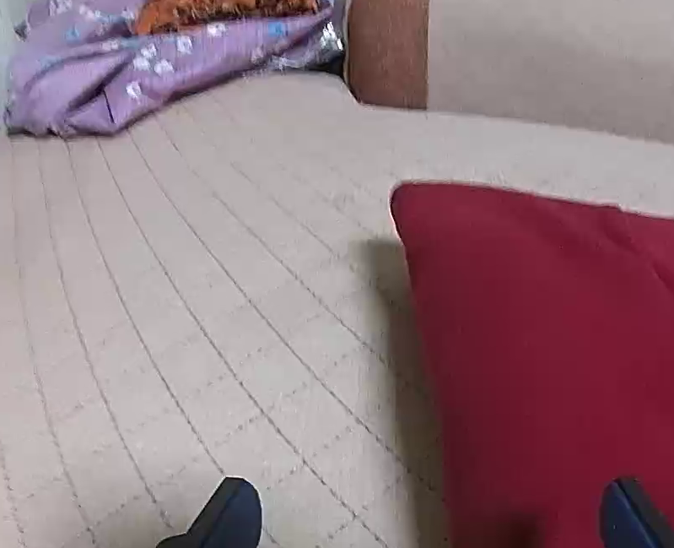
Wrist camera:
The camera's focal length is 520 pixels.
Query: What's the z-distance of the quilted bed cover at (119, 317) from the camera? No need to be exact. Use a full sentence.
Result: Relative to the camera, the quilted bed cover at (119, 317) sits at a depth of 301 millimetres.
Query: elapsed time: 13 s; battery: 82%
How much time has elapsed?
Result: 13 seconds
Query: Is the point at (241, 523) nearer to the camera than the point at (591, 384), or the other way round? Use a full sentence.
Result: From the camera's viewpoint, the closer of the point at (591, 384) and the point at (241, 523) is the point at (241, 523).
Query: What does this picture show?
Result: A smooth red item, perhaps a cushion, and a bundled patterned cloth rest on a pale stitched surface, with two dark gripper tips at the bottom edge.
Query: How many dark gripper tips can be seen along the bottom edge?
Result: There are two dark gripper tips.
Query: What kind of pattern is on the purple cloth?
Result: It has a pattern of small flowers.
